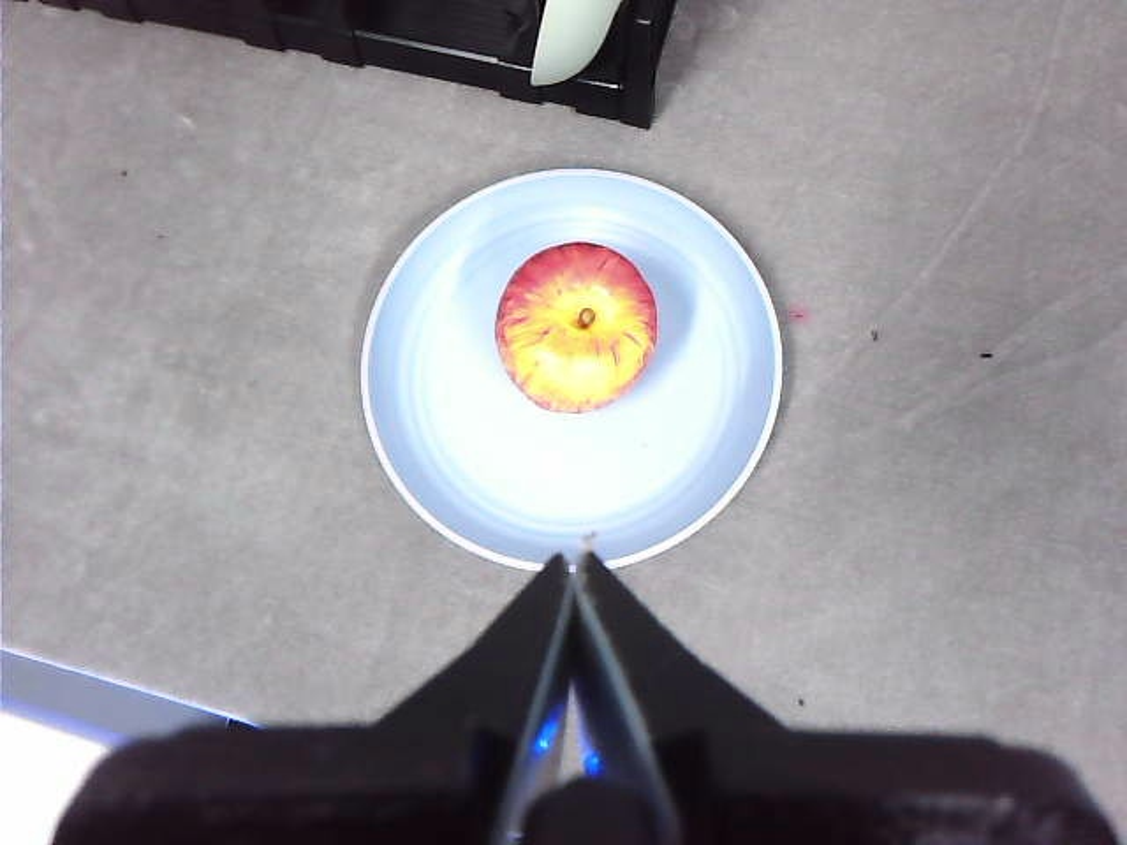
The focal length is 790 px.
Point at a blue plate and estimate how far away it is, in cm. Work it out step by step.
Pixel: (522, 483)
Edge pixels: (361, 376), (781, 359)
Span in pixels = sqrt((781 - 361)^2 + (376 - 359)^2) = 420 px
Actual span: about 19.9 cm
Depth = focal length * actual span / span in pixels = 790 * 19.9 / 420 = 37.4 cm
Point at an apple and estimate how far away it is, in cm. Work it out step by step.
Pixel: (576, 312)
Edge pixels: (516, 384), (635, 266)
Span in pixels = sqrt((635 - 516)^2 + (384 - 266)^2) = 168 px
Actual span: about 7.2 cm
Depth = focal length * actual span / span in pixels = 790 * 7.2 / 168 = 33.9 cm
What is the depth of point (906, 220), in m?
0.404
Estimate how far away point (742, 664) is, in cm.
36.2
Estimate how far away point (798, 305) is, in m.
0.399
